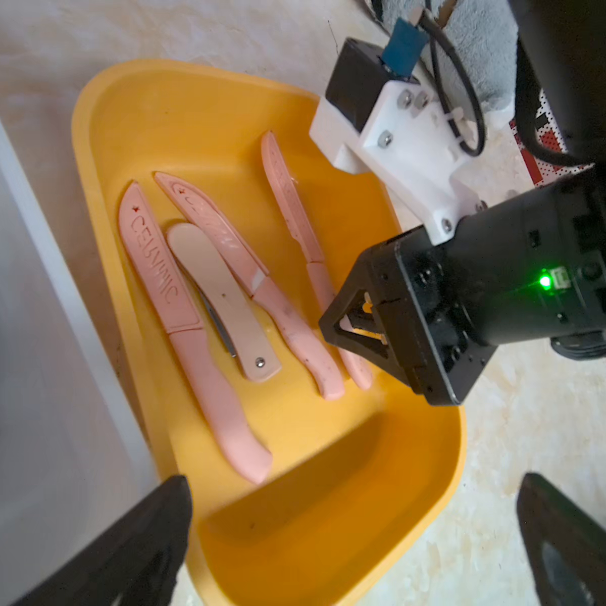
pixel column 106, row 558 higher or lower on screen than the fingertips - lower
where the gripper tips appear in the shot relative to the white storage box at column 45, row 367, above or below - below
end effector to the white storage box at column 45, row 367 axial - 61 mm
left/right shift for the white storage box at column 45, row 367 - 137 mm left
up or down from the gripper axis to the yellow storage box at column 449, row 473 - down
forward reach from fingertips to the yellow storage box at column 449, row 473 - 70 mm
